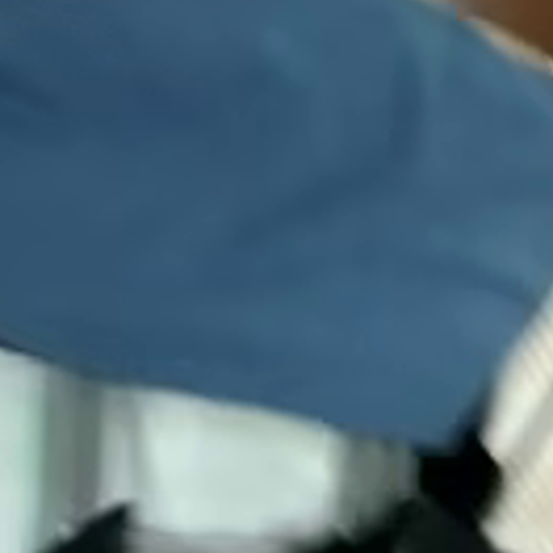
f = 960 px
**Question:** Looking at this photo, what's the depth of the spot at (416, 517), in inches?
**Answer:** 7.3 inches

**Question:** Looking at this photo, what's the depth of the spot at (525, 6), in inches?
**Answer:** 17.0 inches

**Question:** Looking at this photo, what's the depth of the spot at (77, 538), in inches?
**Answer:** 6.7 inches

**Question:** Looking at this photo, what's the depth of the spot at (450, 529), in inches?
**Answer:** 6.9 inches

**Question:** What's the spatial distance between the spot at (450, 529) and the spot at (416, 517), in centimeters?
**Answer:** 1.1 centimeters

